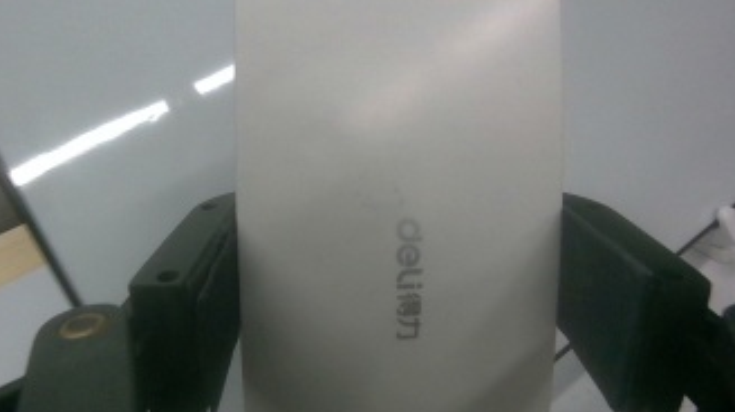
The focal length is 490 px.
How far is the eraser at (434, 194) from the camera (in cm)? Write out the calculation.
Physical size ≈ 6.0 cm
Endpoints: (238, 194), (561, 194)
Size in pixels = 561 − 238 = 323 px
Depth = focal length × physical size ÷ size in pixels = 490 × 6.0 ÷ 323 = 9.1 cm
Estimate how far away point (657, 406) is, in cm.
7.2
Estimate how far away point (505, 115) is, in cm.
8.9
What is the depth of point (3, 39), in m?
0.16
